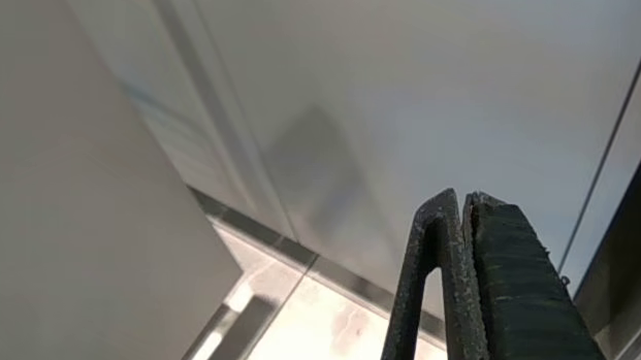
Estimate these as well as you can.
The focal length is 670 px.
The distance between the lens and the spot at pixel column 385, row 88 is 462 mm.
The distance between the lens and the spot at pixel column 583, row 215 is 449 mm.
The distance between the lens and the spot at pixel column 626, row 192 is 404 mm.
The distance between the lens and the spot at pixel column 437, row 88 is 429 mm.
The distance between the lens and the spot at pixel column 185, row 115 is 717 mm.
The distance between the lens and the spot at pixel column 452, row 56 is 396 mm.
